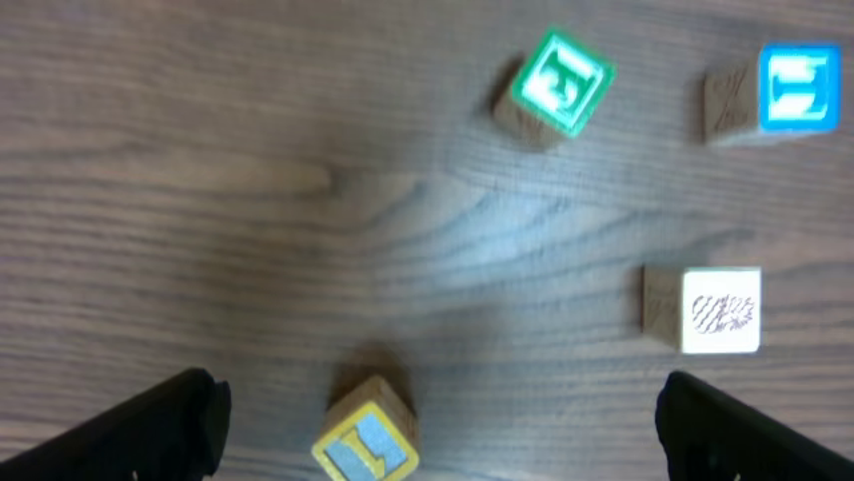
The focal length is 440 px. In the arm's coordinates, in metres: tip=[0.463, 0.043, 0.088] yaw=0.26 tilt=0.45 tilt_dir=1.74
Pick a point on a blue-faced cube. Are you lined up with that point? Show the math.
Blue-faced cube: pixel (771, 95)
Where the gripper would land: (416, 319)
Error right in the picture ~ 0.130 m
Error up in the picture ~ 0.089 m
Picture right, in the arm's axes = (cos(yaw), sin(yaw)) = (cos(0.26), sin(0.26)) = (0.966, 0.257)
Picture up, in the arm's axes = (-sin(yaw), cos(yaw)) = (-0.257, 0.966)
Move = error right * picture right + error up * picture up = 0.130 * (0.966, 0.257) + 0.089 * (-0.257, 0.966) = (0.103, 0.119) m
New position = tip + move = (0.463, 0.043) + (0.103, 0.119) = (0.566, 0.162) m
Length of the move = sqrt(0.103**2 + 0.119**2) = 0.157 m
Lined up (within 0.02 m)? 0.157 >= 0.02, so no
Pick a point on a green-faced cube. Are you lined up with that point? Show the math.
Green-faced cube: pixel (550, 100)
Where the gripper would land: (416, 319)
Error right in the picture ~ 0.046 m
Error up in the picture ~ 0.084 m
Picture right, in the arm's axes = (cos(yaw), sin(yaw)) = (cos(0.26), sin(0.26)) = (0.966, 0.257)
Picture up, in the arm's axes = (-sin(yaw), cos(yaw)) = (-0.257, 0.966)
Move = error right * picture right + error up * picture up = 0.046 * (0.966, 0.257) + 0.084 * (-0.257, 0.966) = (0.023, 0.093) m
New position = tip + move = (0.463, 0.043) + (0.023, 0.093) = (0.486, 0.136) m
Length of the move = sqrt(0.023**2 + 0.093**2) = 0.096 m
Lined up (within 0.02 m)? 0.096 >= 0.02, so no
